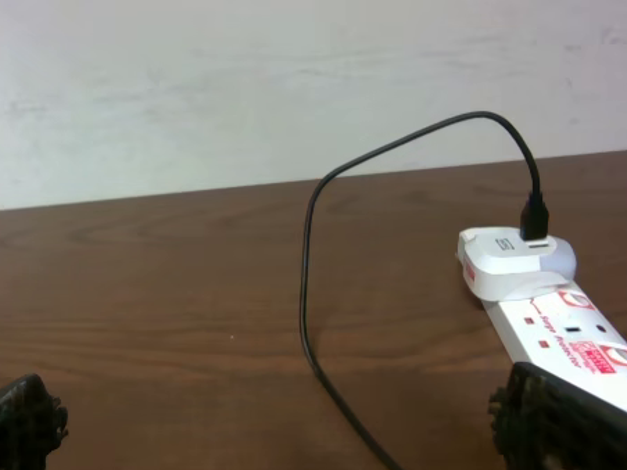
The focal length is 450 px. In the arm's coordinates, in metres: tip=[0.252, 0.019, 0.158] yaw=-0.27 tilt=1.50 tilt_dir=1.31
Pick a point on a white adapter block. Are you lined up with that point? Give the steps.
White adapter block: pixel (558, 334)
Going straight down, the gripper lands: below the image
Offset right in the image ≈ 0.167 m
Offset up in the image ≈ 0.158 m
Image right, in the arm's axes = (cos(yaw), sin(yaw)) = (cos(-0.27), sin(-0.27)) = (0.964, -0.267)
Image up, in the arm's axes = (-sin(yaw), cos(yaw)) = (0.267, 0.964)
Move = offset right × image right + offset up × image up = 0.167 × (0.964, -0.267) + 0.158 × (0.267, 0.964) = (0.203, 0.108) m
New position = tip + move = (0.252, 0.019) + (0.203, 0.108) = (0.455, 0.127) m
Length of the move = √(0.203² + 0.108²) = 0.230 m
Lined up (within 0.02 m)? 0.230 ≥ 0.02, so no
